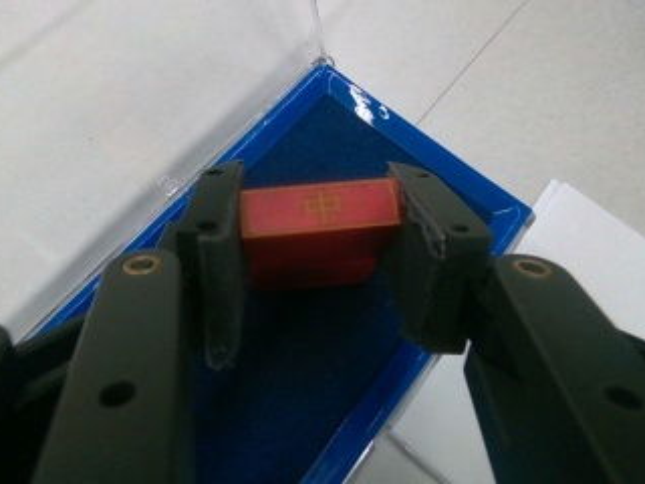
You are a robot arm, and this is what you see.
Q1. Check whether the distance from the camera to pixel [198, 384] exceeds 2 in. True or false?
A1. true

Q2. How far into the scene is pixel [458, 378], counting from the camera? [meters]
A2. 0.133 m

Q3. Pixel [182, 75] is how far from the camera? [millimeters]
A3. 159 mm

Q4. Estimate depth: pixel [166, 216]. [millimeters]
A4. 115 mm

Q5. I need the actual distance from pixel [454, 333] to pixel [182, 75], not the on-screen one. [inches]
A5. 5.2 in

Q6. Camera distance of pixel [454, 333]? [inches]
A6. 3.5 in

